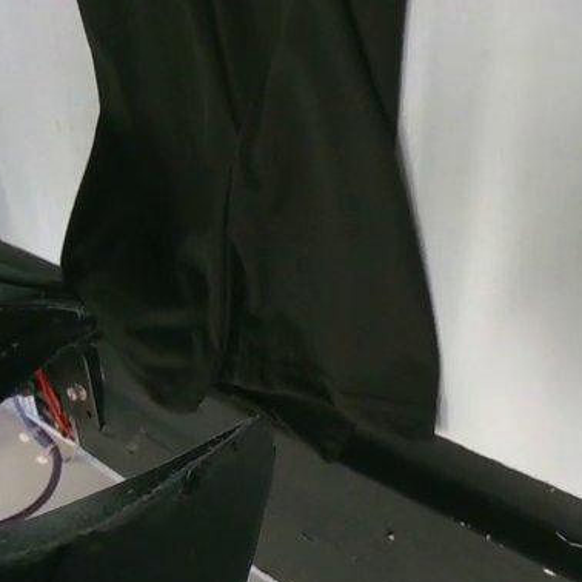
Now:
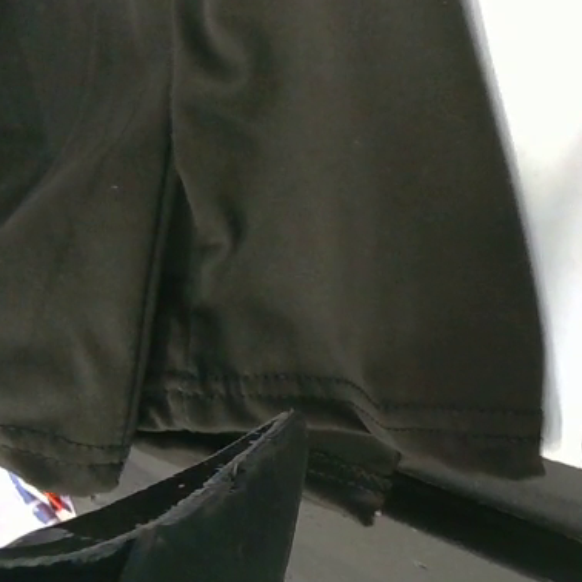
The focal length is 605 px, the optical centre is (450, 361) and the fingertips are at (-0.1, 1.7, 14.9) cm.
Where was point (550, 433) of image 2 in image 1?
[440, 419]
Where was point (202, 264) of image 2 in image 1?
[252, 293]
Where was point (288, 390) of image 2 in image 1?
[293, 373]
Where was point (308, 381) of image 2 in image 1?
[305, 370]
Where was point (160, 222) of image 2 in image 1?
[227, 267]
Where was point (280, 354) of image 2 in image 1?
[293, 351]
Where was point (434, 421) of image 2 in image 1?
[372, 405]
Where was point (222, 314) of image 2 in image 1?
[264, 322]
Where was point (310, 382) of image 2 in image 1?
[306, 371]
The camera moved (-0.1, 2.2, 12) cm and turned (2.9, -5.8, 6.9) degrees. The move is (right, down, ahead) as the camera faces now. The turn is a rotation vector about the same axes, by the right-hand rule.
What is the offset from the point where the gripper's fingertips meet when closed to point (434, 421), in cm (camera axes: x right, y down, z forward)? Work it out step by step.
In image 1: (372, 405)
Lens distortion: small, but the shift is too small to rely on once the turn is undone
Depth by eye: about 16.7 cm
Right of the camera = (x - centre x) * depth / focal length = (434 - 450) * 16.7 / 605 = -0.4 cm
Down from the camera = (y - centre y) * depth / focal length = (421 - 361) * 16.7 / 605 = 1.7 cm
Offset = (right, down, depth) - fingertips = (-0.4, 1.7, 16.7) - (-0.1, 1.7, 14.9) = (-0.3, 0.0, 1.8) cm
Between the fingers? maybe
